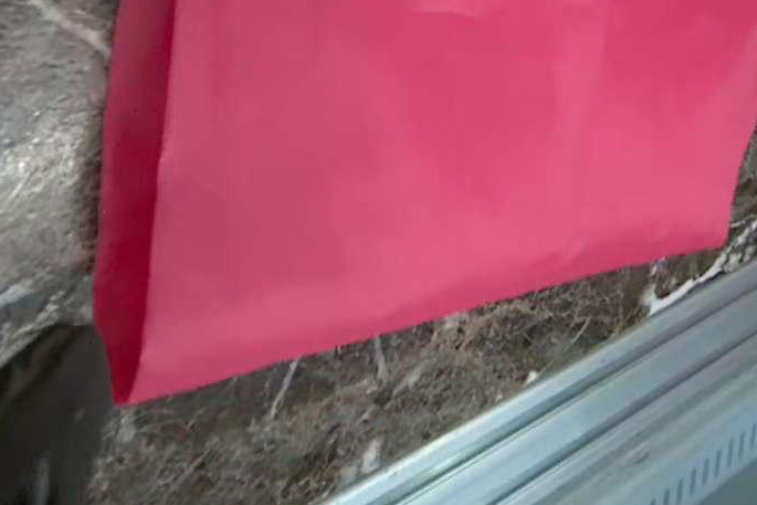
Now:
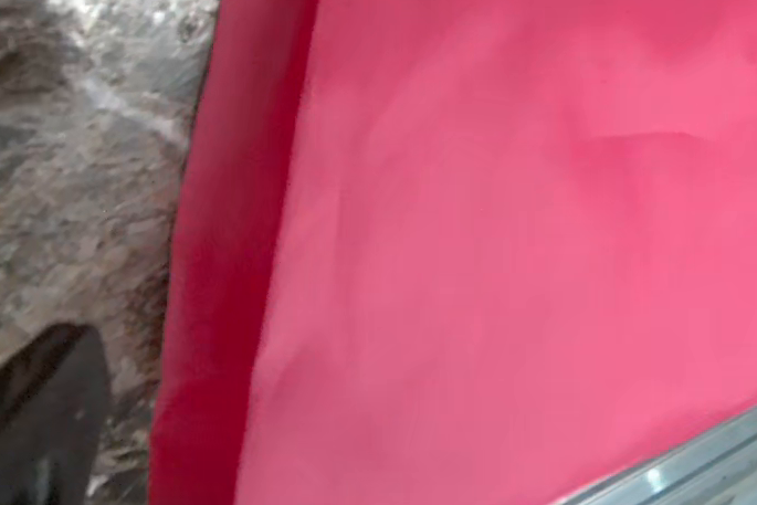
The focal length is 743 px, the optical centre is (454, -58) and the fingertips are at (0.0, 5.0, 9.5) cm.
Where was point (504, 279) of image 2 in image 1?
[345, 133]
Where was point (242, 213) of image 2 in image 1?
[147, 101]
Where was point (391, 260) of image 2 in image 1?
[256, 109]
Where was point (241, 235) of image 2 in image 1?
[147, 117]
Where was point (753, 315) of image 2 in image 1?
[547, 159]
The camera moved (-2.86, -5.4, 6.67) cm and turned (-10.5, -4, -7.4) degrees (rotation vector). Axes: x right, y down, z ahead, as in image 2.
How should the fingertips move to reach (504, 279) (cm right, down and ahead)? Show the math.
In image 1: (345, 133)
Lens distortion: small
Corrected for the turn = (345, 133) rotated by (10.5, 4, 7.4) degrees = (386, -19)
Shift in y = -19 − 279 = -298 px
Pixels from centre = -19 − (-58) = 39 px
Depth = (focal length × move down − pixels from centre × move ahead) / shift = (743 × (-5.4) − 39 × 6.67) / (-298) = (-4012.2 − 260.13) / (-298) = -4272.33 / (-298) = 14.3 cm
Right of the camera ≈ 1.0 cm
Down from the camera ≈ 6.1 cm
Offset = (right, down, depth) − fingertips = (1.0, 6.1, 14.3) − (0.0, 5.0, 9.5) = (1.0, 1.1, 4.8) cm
If I closed now, would that point be between the fingertips? no
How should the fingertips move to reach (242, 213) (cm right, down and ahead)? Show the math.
In image 1: (147, 101)
Lens distortion: small
Corrected for the turn = (147, 101) rotated by (10.5, 4, 7.4) degrees = (202, -75)
Shift in y = -75 − 213 = -288 px
Pixels from centre = -75 − (-58) = -17 px
Depth = (focal length × move down − pixels from centre × move ahead) / shift = (743 × (-5.4) − (-17) × 6.67) / (-288) = (-4012.2 − (-113.39)) / (-288) = -3898.81 / (-288) = 13.5 cm
Right of the camera ≈ -3.8 cm
Down from the camera ≈ 4.6 cm
Offset = (right, down, depth) − fingertips = (-3.8, 4.6, 13.5) − (0.0, 5.0, 9.5) = (-3.8, -0.4, 4.0) cm
If I closed now, would that point be between the fingertips? no
